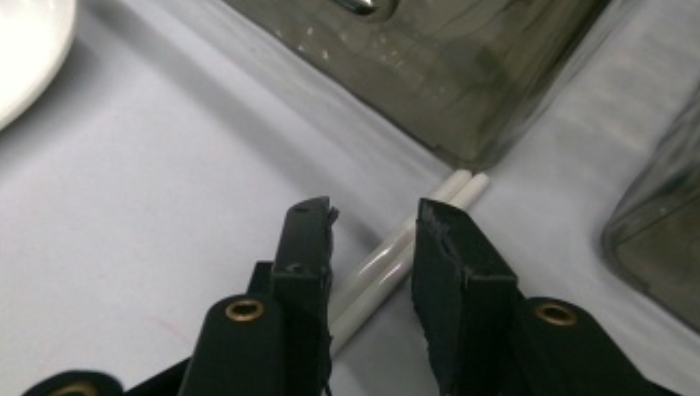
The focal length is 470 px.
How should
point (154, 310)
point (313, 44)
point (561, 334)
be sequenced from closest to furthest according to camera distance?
point (561, 334) < point (154, 310) < point (313, 44)

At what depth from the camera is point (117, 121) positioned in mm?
126

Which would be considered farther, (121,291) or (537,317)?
(121,291)

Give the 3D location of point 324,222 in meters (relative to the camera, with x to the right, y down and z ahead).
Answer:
(-0.005, 0.004, 0.083)

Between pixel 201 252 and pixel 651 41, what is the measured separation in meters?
0.145

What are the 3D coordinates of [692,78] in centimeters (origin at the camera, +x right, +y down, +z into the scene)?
(10.0, -3.5, 14.2)

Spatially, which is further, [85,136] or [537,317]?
[85,136]

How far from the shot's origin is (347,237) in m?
0.113

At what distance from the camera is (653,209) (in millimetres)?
98

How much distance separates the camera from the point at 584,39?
0.286 ft

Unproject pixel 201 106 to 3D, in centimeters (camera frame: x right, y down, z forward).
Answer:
(-4.2, -2.6, 12.9)

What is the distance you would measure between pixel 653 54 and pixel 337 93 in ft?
0.315

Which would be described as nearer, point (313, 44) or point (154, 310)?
point (154, 310)

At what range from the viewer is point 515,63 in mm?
88

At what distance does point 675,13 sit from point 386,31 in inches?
4.25

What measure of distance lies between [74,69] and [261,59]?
5.5 cm

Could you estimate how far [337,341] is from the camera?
104mm

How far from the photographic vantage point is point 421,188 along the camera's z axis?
122mm

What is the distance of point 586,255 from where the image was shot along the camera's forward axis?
11.6 cm

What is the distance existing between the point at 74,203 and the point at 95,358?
4.0cm

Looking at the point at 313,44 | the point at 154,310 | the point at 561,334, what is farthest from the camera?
the point at 313,44

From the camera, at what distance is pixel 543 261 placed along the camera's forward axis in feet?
0.377

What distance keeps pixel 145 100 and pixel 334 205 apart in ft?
0.204
